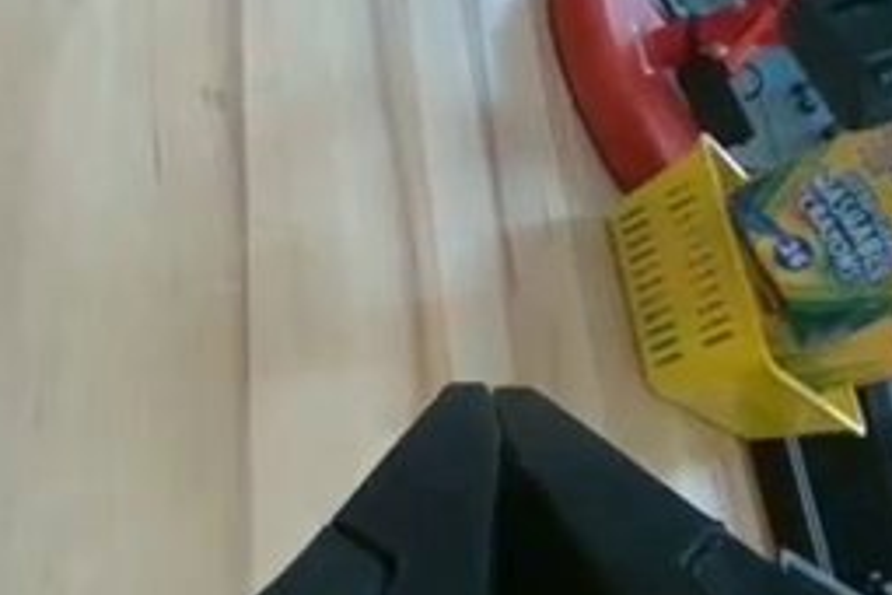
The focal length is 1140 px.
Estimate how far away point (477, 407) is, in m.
0.10
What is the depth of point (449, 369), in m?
0.35
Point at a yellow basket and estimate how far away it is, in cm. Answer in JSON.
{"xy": [715, 372], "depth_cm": 47.1}
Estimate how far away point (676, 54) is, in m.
0.60
